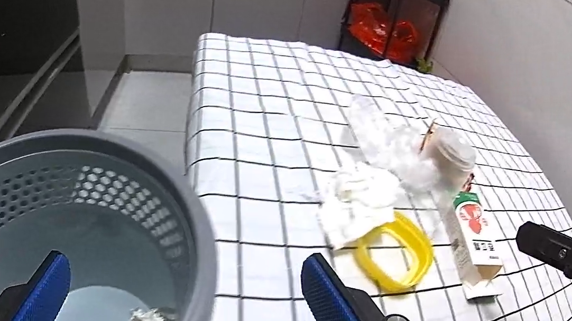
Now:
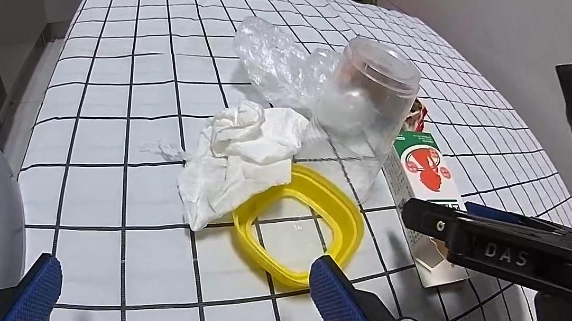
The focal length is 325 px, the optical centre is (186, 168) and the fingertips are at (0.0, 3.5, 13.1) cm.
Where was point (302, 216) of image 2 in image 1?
[393, 246]
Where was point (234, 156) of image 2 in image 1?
[356, 202]
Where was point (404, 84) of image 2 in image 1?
[466, 161]
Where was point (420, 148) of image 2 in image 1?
[468, 204]
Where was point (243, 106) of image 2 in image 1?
[359, 166]
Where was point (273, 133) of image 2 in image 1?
[379, 187]
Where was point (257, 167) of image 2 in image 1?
[372, 210]
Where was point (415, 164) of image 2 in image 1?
[465, 215]
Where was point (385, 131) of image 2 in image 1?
[446, 191]
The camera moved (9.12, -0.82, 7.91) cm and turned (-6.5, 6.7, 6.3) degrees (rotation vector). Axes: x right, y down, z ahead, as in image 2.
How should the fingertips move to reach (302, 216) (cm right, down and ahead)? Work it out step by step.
Match in image 1: (393, 246)
Lens distortion: too large to triangulate
Estimated depth ~ 19.2 cm
Right of the camera ~ 7.2 cm
Down from the camera ~ 3.0 cm
From the fingertips = (right, down, depth) - fingertips = (7.2, 3.0, 19.2) - (0.0, 3.5, 13.1) = (7.2, -0.5, 6.1) cm
Between the fingers? no
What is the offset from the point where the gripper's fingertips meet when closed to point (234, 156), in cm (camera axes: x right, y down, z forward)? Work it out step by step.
Match in image 1: (356, 202)
Lens distortion: too large to triangulate
Estimated depth ~ 19.9 cm
Right of the camera = (x - centre x) * depth / focal length = (234 - 186) * 19.9 / 325 = 2.9 cm
Down from the camera = (y - centre y) * depth / focal length = (156 - 168) * 19.9 / 325 = -0.7 cm
From the fingertips = (right, down, depth) - fingertips = (2.9, -0.7, 19.9) - (0.0, 3.5, 13.1) = (2.9, -4.2, 6.8) cm
Between the fingers? no
